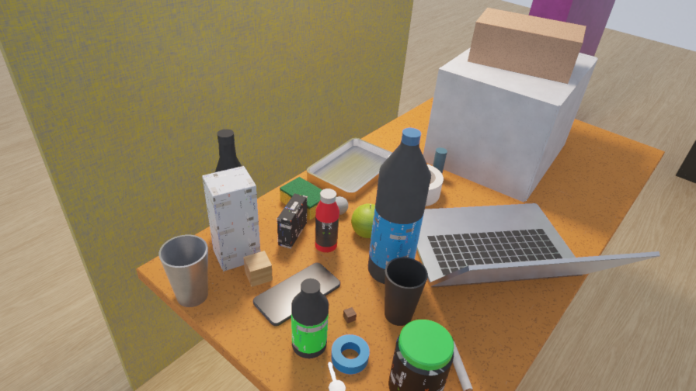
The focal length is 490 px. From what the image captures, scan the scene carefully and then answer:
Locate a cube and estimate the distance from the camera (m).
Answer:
(349, 315), 0.853 m

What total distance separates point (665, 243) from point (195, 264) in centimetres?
216.2

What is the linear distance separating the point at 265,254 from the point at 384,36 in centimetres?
104.6

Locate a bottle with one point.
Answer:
[327,222]

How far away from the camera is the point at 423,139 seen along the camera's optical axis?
137.3cm

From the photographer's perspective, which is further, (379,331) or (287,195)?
(287,195)

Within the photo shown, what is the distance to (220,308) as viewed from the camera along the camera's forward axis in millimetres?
869

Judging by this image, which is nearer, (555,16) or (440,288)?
(440,288)

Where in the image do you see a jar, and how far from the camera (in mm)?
[421, 358], 673 mm

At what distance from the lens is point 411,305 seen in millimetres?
823

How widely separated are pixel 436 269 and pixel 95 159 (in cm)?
75.6

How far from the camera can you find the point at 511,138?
110.9cm

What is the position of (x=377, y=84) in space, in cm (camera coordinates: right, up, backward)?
(10.9, 40.5, -178.3)

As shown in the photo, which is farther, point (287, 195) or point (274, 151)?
point (274, 151)

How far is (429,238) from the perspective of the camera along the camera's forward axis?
1.03 m

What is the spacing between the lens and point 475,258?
0.99 meters

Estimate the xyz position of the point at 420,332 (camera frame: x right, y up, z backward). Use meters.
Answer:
(0.105, -0.197, -0.706)

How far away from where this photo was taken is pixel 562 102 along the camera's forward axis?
1027 millimetres

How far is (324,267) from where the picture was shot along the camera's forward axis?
95.2cm

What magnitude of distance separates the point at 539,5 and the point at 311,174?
1659 mm

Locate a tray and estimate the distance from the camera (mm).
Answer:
(349, 168), 1231 mm
